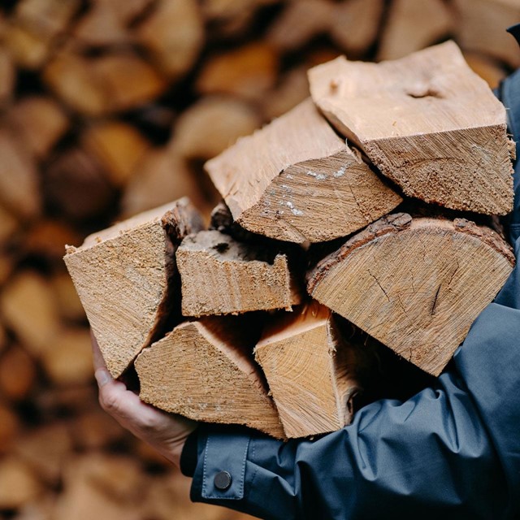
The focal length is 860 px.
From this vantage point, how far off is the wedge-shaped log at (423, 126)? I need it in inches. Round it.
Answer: 30 inches.
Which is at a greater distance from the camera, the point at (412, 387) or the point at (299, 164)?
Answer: The point at (412, 387).
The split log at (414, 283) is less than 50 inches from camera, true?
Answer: Yes.
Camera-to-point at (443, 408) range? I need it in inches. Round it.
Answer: 31 inches.
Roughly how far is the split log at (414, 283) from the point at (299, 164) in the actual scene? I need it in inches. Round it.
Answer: 6 inches.
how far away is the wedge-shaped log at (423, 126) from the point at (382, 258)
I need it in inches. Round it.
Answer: 5 inches.
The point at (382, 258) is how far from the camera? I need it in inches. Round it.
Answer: 30 inches.
